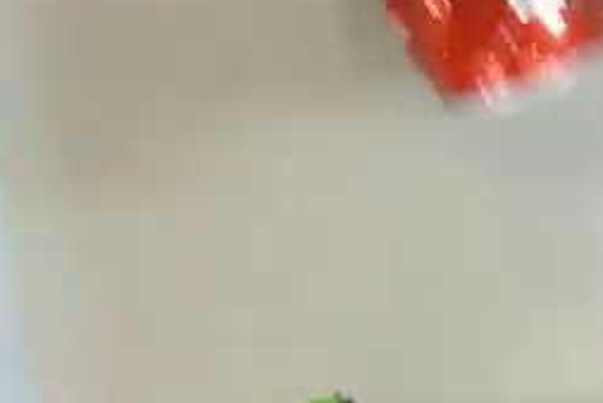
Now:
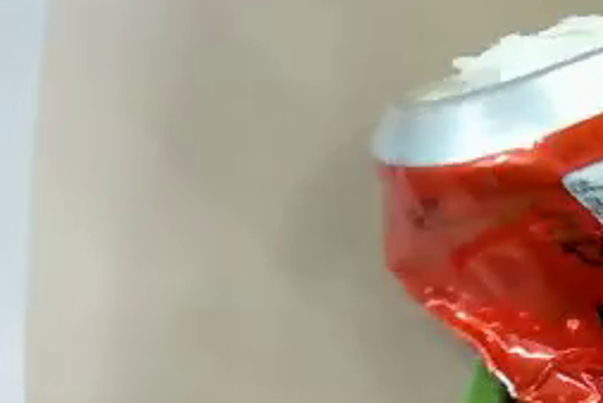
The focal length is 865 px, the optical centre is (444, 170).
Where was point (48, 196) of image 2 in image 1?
out of view
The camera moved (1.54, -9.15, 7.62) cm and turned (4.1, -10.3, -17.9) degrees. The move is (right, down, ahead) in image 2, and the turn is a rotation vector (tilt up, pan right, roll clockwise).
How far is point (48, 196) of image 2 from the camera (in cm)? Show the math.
Match in image 1: out of view, so can't triangulate
Estimated depth ≈ 15.8 cm
